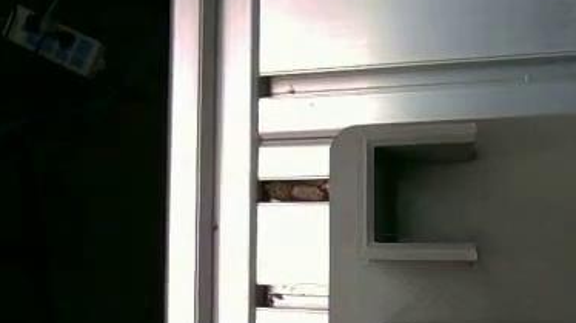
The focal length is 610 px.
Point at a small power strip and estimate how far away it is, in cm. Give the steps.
Pixel: (63, 45)
Endpoints: (47, 59), (64, 25)
Span in pixels = √((64 - 47)² + (59 - 25)²) = 38 px
True span ≈ 8.2 cm
Depth = focal length · true span / span in pixels = 610 · 8.2 / 38 = 131.6 cm
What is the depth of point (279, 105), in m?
0.232
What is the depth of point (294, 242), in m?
0.225
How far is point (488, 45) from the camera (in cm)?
19.4
